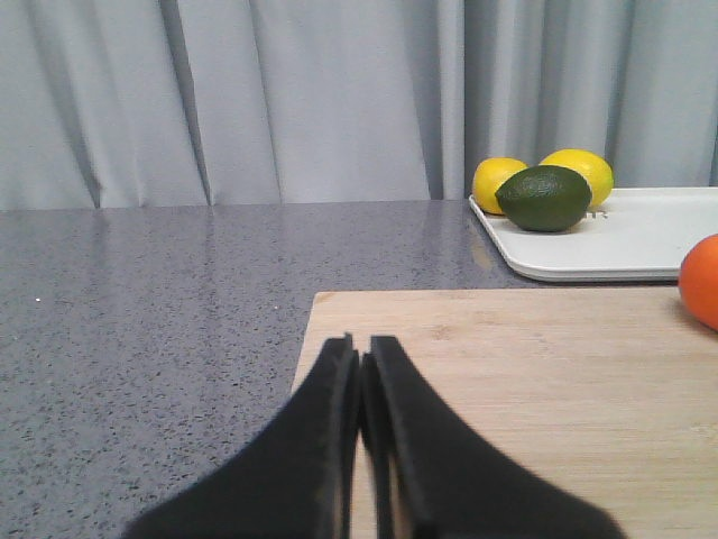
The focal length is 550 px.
I want to know how far the spot at (650, 293) is from the spot at (261, 144). Answer in a sentence. Answer: Taking depth into account, the spot at (650, 293) and the spot at (261, 144) are 18.0 in apart.
I want to know how far the spot at (264, 124) is from the spot at (277, 356). Answer in a sentence. Answer: Taking depth into account, the spot at (264, 124) and the spot at (277, 356) are 15.5 in apart.
I want to know how far the spot at (47, 299) is from the spot at (666, 144). Answer in a sentence. Answer: Taking depth into account, the spot at (47, 299) and the spot at (666, 144) are 27.4 in apart.
Looking at this photo, what's the depth of the spot at (650, 293)? Answer in a sentence. Answer: The distance between the camera and the spot at (650, 293) comes out to 14.4 in.
Say the depth of the spot at (47, 299). Answer in a sentence. Answer: The camera sees the spot at (47, 299) at a depth of 16.8 in.
How far away from the viewer does the spot at (277, 356) sit? Answer in a sentence. Answer: The spot at (277, 356) lies at roughly 13.0 in from the camera.
Which is closest to the camera between the spot at (693, 318) and the spot at (666, 144)? Answer in a sentence. Answer: Between the spot at (693, 318) and the spot at (666, 144), the one more in the foreground is the spot at (693, 318).
